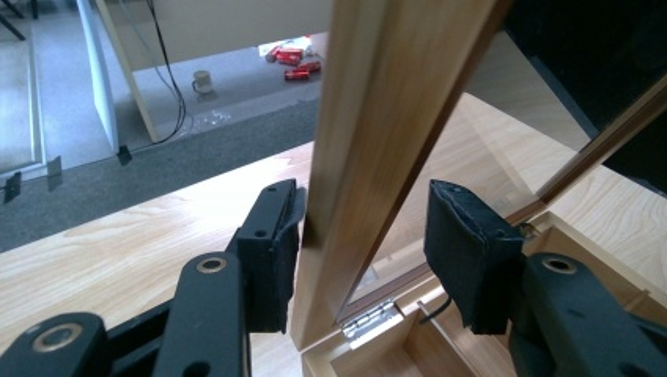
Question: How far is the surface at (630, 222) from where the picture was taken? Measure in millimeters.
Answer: Around 373 millimeters

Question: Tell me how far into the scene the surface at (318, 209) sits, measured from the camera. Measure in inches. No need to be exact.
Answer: Around 3 inches

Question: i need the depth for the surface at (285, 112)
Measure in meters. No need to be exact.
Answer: Around 1.76 meters

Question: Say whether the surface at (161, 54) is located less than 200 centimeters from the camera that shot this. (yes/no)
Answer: Yes

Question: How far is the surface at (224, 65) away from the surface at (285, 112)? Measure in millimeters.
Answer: Around 699 millimeters

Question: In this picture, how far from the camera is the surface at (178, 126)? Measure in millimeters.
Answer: Around 1619 millimeters

